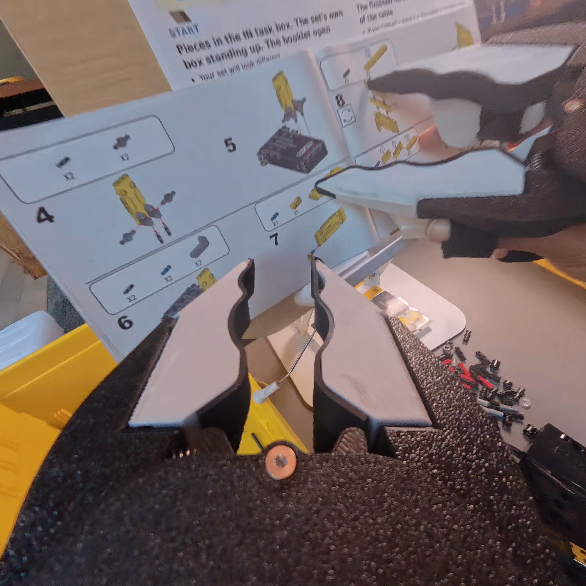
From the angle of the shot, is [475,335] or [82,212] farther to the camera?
[475,335]

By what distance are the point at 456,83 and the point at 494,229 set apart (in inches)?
3.70

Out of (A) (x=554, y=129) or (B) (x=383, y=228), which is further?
(B) (x=383, y=228)

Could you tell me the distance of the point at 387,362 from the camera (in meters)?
0.08

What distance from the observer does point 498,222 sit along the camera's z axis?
11.9 centimetres

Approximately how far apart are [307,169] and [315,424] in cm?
22.7

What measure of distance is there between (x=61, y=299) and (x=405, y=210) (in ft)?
7.29

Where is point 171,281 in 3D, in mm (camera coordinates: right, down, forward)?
(-65, -6, 143)

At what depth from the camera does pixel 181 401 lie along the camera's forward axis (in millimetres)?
67

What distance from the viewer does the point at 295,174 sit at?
167 millimetres

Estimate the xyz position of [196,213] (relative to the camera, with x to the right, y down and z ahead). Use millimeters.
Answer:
(-52, -43, 144)

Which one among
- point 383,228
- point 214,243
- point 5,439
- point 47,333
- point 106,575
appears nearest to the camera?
point 106,575

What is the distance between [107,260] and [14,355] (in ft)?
3.40

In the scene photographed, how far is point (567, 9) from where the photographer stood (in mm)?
2639

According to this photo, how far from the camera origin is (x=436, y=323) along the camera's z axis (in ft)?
1.10

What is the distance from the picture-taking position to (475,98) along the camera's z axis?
0.15 m

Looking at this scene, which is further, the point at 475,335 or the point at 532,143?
the point at 475,335

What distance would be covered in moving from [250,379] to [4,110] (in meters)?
1.58

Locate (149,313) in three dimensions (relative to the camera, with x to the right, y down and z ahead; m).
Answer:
(-0.076, 0.011, 0.140)

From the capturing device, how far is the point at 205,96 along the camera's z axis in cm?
14.1

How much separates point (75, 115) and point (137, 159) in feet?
0.09

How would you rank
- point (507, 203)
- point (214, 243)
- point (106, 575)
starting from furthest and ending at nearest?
point (214, 243), point (507, 203), point (106, 575)

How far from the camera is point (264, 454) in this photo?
5.4 cm
